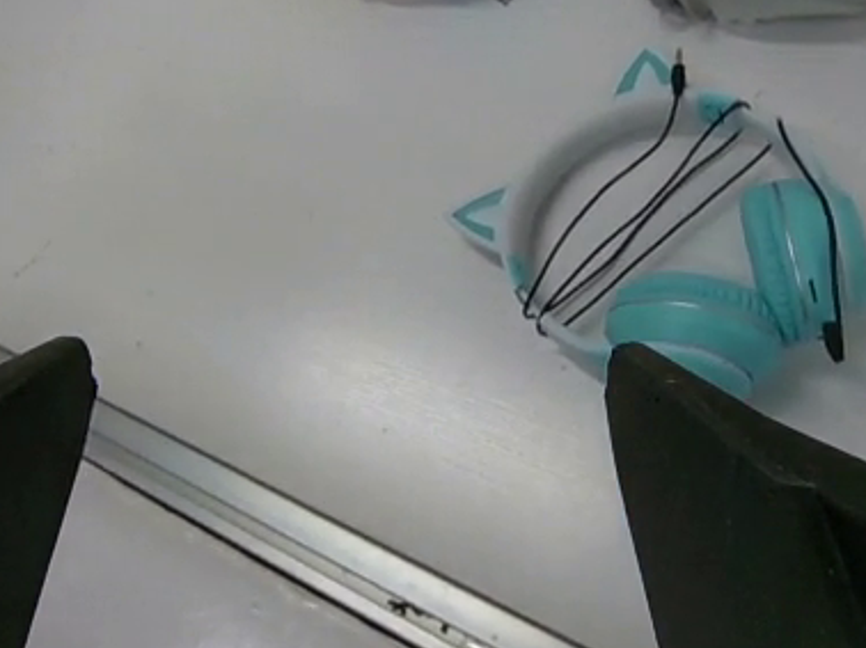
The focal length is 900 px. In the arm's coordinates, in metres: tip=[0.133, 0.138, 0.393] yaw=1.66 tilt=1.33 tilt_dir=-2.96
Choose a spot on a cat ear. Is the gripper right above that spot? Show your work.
Cat ear: pixel (475, 218)
Where the gripper would land: (642, 573)
Gap right in the image ≈ -0.076 m
Gap up in the image ≈ 0.214 m
Image right, in the arm's axes = (cos(yaw), sin(yaw)) = (cos(1.66), sin(1.66)) = (-0.089, 0.996)
Image up, in the arm's axes = (-sin(yaw), cos(yaw)) = (-0.996, -0.089)
Move = gap right × image right + gap up × image up = -0.076 × (-0.089, 0.996) + 0.214 × (-0.996, -0.089) = (-0.206, -0.095) m
Target = tip + move = (0.133, 0.138) + (-0.206, -0.095) = (-0.073, 0.043) m
Distance to move = √((-0.206)² + (-0.095)²) = 0.227 m
Lined up (within 0.02 m)? 0.227 ≥ 0.02, so no
